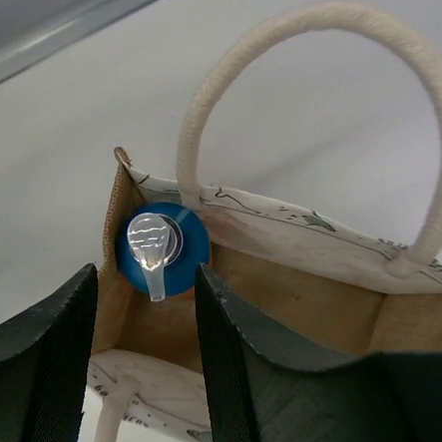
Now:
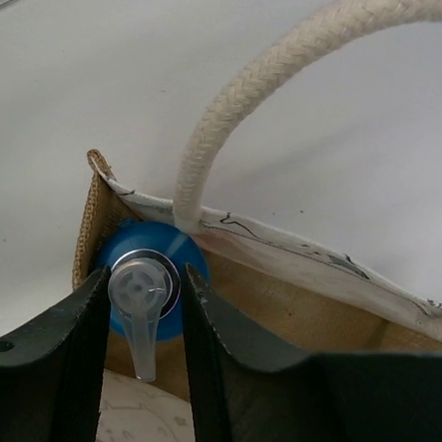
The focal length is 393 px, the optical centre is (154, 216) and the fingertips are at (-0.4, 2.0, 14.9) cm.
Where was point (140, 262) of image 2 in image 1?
[151, 218]
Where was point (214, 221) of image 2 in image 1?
[211, 197]
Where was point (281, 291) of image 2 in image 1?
[287, 278]
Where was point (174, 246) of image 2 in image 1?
[180, 216]
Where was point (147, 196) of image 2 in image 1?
[158, 178]
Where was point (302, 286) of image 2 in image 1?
[303, 269]
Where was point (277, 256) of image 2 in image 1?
[269, 229]
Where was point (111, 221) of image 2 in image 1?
[132, 208]
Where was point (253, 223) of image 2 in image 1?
[240, 193]
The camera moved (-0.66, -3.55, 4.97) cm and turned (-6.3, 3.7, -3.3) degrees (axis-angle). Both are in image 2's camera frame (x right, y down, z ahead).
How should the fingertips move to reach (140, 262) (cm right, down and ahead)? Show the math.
Match in image 1: (151, 218)
Lens distortion: small
Without the rotation = (151, 218) rotated by (6.3, -3.7, 3.3) degrees = (127, 174)
Disparity in y = 174 - 262 = -88 px
Pixels from centre = 174 - 216 = -42 px
Depth = (focal length · move down - pixels from centre · move ahead) / disparity = (393 · (-3.55) - (-42) · 4.97) / (-88) = (-1395.15 - (-208.74)) / (-88) = -1186.41 / (-88) = 13.5 cm
Right of the camera = (x - centre x) · depth / focal length = (140 - 154) · 13.5 / 393 = -0.5 cm
Down from the camera = (y - centre y) · depth / focal length = (262 - 216) · 13.5 / 393 = 1.6 cm
From the fingertips = (right, down, depth) - fingertips = (-0.5, 1.6, 13.5) - (-0.4, 2.0, 14.9) = (-0.1, -0.4, -1.4) cm
Would closing now pinch that exact spot? maybe
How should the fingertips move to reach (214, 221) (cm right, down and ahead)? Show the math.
Match in image 1: (211, 197)
Lens distortion: small
Without the rotation = (211, 197) rotated by (6.3, -3.7, 3.3) degrees = (188, 156)
Disparity in y = 156 - 221 = -65 px
Pixels from centre = 156 - 216 = -60 px
Depth = (focal length · move down - pixels from centre · move ahead) / disparity = (393 · (-3.55) - (-60) · 4.97) / (-65) = (-1395.15 - (-298.2)) / (-65) = -1096.95 / (-65) = 16.9 cm
Right of the camera = (x - centre x) · depth / focal length = (214 - 154) · 16.9 / 393 = 2.6 cm
Down from the camera = (y - centre y) · depth / focal length = (221 - 216) · 16.9 / 393 = 0.2 cm
From the fingertips = (right, down, depth) - fingertips = (2.6, 0.2, 16.9) - (-0.4, 2.0, 14.9) = (3.0, -1.8, 2.0) cm
Would closing now pinch that exact spot? no
